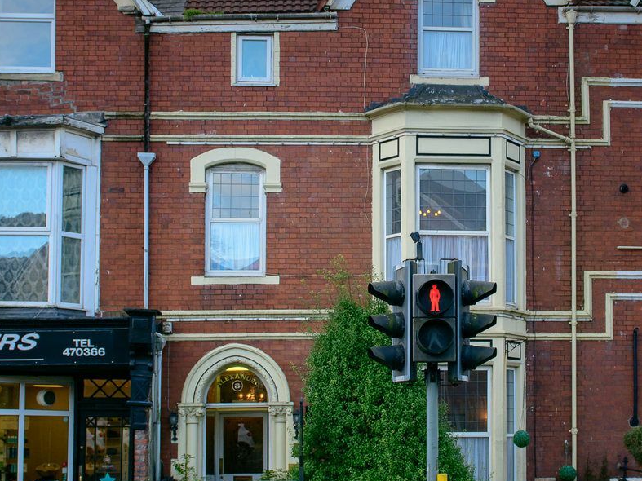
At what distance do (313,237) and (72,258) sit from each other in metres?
3.63

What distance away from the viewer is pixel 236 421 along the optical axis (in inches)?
894

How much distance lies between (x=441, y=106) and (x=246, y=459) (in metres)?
6.19

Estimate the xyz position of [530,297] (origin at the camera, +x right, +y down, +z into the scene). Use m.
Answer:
(3.19, 0.87, 22.15)

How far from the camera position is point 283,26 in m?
22.6

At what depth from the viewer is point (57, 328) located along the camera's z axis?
21409 mm

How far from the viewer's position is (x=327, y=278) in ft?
72.5

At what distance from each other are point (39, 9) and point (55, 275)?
13.9ft

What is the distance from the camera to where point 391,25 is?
884 inches

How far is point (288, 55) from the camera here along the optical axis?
22552 mm

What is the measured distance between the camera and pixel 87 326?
21.5 meters

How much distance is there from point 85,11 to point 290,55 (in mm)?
3234

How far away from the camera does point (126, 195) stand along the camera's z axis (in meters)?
22.5

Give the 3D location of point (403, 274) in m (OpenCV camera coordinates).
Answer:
(0.82, 0.33, 14.47)

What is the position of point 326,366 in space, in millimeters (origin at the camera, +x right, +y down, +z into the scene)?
(81, 1638, 19253)

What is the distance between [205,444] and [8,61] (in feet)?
21.8

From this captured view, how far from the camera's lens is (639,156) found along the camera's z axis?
22374mm

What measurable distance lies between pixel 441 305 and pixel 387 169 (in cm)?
802
